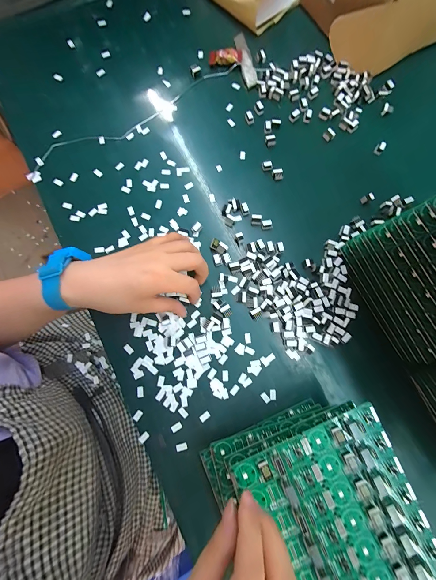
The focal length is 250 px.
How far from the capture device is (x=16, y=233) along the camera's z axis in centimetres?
113.0

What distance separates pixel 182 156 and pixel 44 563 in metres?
0.420

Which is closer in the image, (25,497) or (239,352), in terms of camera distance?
(25,497)

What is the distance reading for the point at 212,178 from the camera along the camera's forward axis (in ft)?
1.098

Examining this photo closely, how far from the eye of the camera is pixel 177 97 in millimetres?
350

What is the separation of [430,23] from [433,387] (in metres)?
0.466

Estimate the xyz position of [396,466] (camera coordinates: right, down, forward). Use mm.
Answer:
(152, 148, 223)

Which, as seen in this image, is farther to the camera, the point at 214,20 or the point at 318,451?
the point at 214,20

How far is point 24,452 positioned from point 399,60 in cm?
63.8

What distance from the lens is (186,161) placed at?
0.336 meters

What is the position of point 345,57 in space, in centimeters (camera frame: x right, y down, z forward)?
(17.9, -33.0, 33.1)

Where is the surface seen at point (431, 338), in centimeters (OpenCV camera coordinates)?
(20.7, 4.5, 24.6)

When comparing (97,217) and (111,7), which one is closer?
(97,217)

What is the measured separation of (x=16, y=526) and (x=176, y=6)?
65.4 cm

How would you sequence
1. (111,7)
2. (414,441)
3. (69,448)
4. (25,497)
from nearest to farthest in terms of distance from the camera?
(25,497) → (69,448) → (414,441) → (111,7)

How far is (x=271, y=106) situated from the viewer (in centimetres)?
34.7

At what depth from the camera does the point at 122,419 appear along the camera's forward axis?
37.1cm

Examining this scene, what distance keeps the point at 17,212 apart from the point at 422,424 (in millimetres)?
1436

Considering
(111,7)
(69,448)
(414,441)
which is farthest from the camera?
(111,7)

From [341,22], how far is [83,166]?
37.9 cm

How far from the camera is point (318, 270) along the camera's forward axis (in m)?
0.307

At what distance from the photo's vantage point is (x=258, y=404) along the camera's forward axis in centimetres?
29.6

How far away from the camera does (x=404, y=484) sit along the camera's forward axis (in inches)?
8.77
